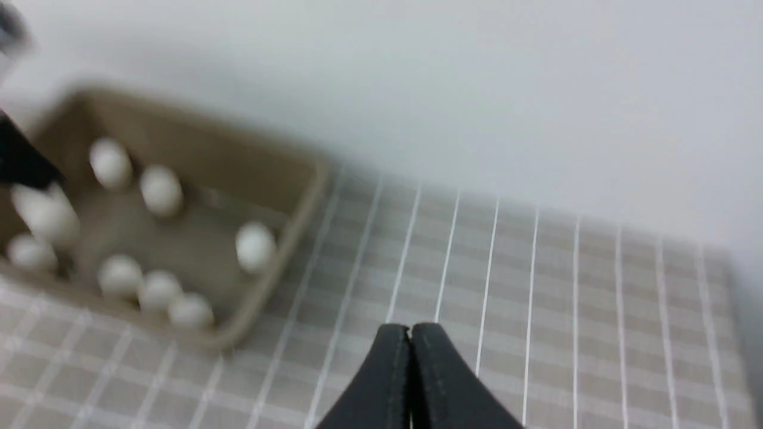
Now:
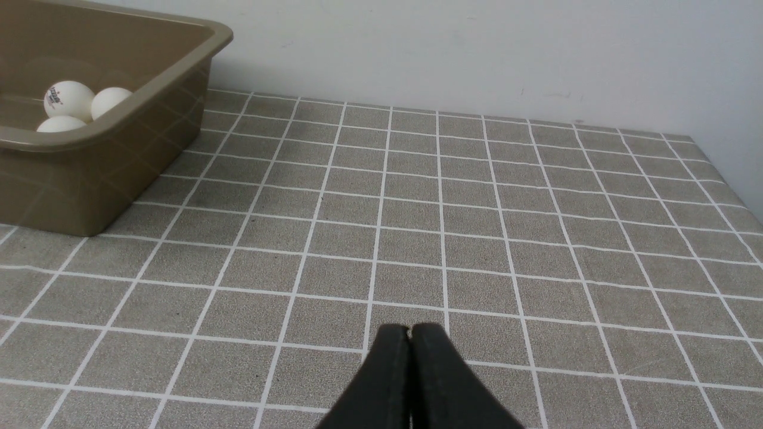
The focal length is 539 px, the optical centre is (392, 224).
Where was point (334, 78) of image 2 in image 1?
[412, 174]
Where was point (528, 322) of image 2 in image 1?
out of view
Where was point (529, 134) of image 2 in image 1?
[574, 242]
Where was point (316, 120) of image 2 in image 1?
[392, 218]
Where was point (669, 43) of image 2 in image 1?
[718, 191]
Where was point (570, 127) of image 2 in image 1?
[616, 232]
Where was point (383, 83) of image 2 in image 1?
[453, 183]
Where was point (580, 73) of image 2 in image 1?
[631, 199]
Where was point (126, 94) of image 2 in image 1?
[249, 220]
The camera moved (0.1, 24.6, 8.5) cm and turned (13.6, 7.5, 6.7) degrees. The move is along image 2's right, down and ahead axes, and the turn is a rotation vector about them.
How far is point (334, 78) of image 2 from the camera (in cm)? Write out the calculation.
Match in image 1: (412, 174)
Lens distortion: small
With the camera's turn undone = (412, 174) rotated by (-13.6, -7.5, -6.7) degrees = (343, 305)
Shift in y = 305 − 78 = 227 px
Pixels from centre = 305 − 224 = 81 px
Depth = (focal length × move down − pixels from centre × move ahead) / shift = (539 × 24.6 − 81 × 8.5) / 227 = (13259.4 − 688.5) / 227 = 12570.9 / 227 = 55.4 cm
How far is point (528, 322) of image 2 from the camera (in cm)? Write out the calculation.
Match in image 1: out of view, so can't triangulate
Depth by eye ≈ 33.9 cm
